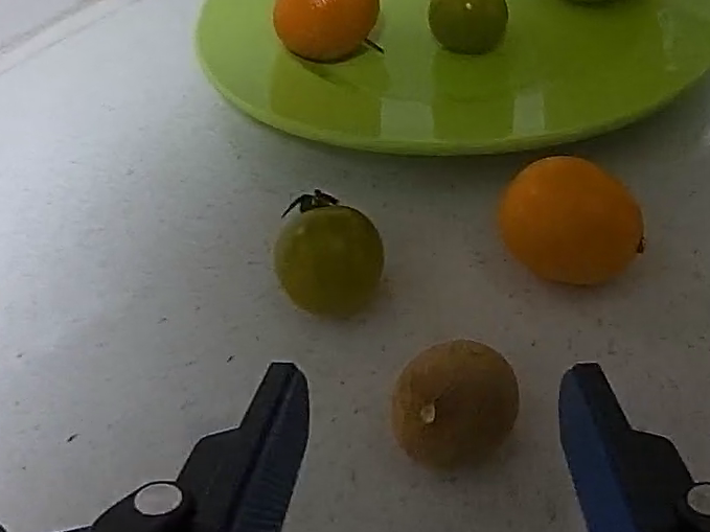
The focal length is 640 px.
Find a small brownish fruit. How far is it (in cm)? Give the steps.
Pixel: (454, 393)
Endpoints: (455, 340), (455, 467)
Size in pixels = 467 - 340 = 127 px
Real size ~ 2.7 cm
Depth = focal length * real size / size in pixels = 640 * 2.7 / 127 = 13.6 cm
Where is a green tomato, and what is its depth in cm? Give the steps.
Pixel: (326, 256)
Endpoints: (311, 313), (345, 206)
Size in pixels = sqrt((345 - 311)**2 + (313 - 206)**2) = 112 px
Real size ~ 2.8 cm
Depth = focal length * real size / size in pixels = 640 * 2.8 / 112 = 16.0 cm
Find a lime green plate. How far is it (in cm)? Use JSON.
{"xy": [571, 72], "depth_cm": 21.9}
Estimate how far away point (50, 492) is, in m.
0.133
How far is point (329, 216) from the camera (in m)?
0.158
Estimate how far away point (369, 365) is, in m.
0.156
